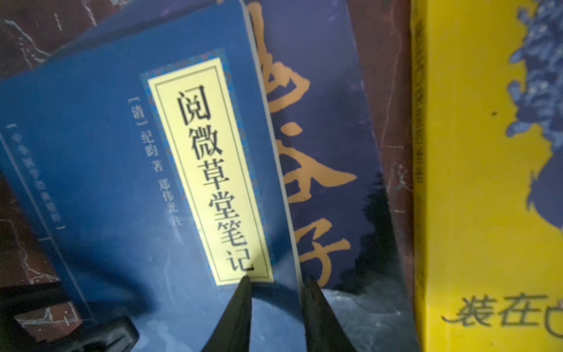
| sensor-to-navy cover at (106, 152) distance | 9 cm |
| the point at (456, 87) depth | 7 cm |
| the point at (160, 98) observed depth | 8 cm |
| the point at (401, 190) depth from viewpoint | 10 cm |
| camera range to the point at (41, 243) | 11 cm |
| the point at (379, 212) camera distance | 8 cm |
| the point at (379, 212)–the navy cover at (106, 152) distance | 12 cm |
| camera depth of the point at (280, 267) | 9 cm |
